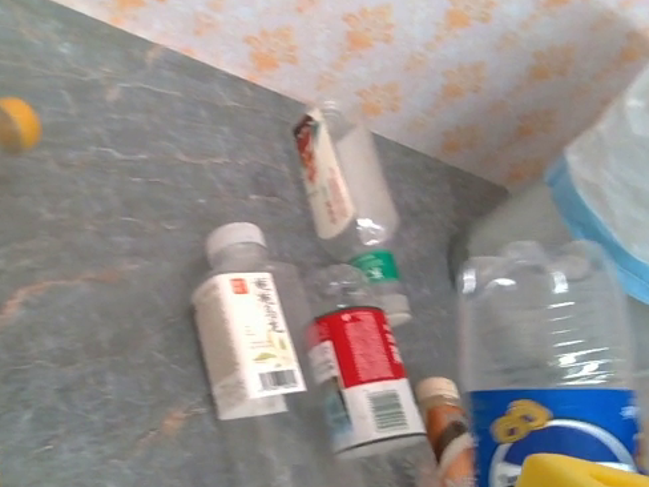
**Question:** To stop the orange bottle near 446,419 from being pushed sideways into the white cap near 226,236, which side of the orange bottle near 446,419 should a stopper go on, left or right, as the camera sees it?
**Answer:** left

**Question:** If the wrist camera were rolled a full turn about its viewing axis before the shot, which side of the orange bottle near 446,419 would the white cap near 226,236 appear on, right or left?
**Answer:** left

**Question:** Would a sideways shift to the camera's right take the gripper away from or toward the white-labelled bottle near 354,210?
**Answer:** toward

